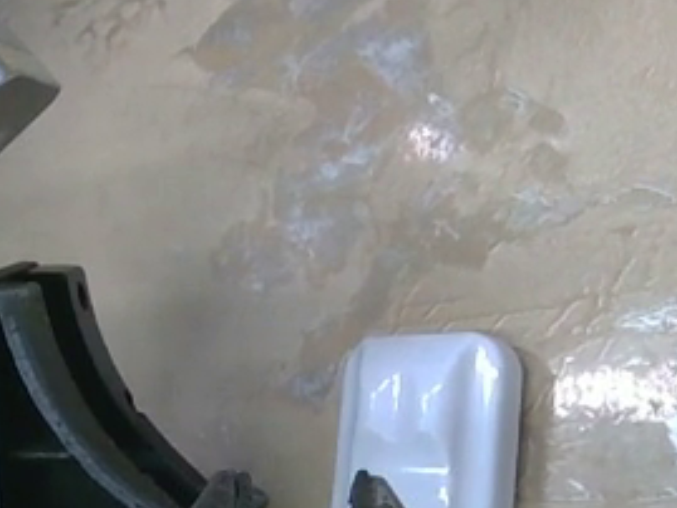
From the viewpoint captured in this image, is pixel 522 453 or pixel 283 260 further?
pixel 283 260

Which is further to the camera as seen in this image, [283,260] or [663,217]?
[283,260]

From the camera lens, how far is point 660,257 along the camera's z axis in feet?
0.78

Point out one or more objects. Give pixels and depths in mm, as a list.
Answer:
- remote [436, 443]: 236 mm

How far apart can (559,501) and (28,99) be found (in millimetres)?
154

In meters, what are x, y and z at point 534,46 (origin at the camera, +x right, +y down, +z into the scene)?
(0.053, -0.055, 0.275)

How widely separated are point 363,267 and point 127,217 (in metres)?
0.11

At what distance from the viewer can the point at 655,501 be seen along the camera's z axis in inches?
8.66

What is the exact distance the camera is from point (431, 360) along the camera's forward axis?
24.5 centimetres

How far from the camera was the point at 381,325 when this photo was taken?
281 millimetres

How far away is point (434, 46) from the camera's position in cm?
29.7

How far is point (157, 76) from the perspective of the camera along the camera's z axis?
0.38m

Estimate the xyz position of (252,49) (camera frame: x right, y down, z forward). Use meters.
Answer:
(-0.029, -0.069, 0.347)

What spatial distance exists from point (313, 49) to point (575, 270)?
0.410 feet

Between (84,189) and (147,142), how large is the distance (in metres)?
0.04

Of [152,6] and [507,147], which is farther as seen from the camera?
[152,6]

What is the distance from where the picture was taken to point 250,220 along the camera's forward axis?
0.33 meters

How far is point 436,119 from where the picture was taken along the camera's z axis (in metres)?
0.29
